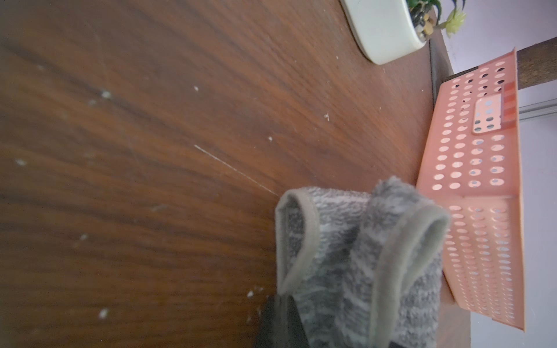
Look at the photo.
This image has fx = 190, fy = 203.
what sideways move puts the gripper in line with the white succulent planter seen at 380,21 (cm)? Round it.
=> Right: 8 cm
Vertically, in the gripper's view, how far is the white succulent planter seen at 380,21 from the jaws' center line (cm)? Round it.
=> Up: 13 cm
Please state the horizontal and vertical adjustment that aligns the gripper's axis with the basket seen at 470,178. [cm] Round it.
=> Right: 19 cm; up: 1 cm
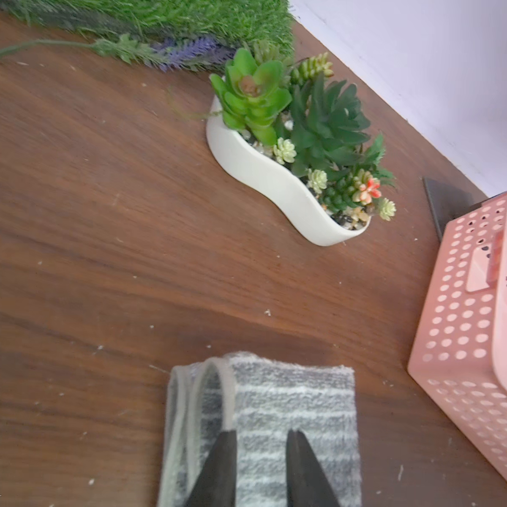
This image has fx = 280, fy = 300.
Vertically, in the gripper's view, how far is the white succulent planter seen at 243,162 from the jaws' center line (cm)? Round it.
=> Up: 6 cm
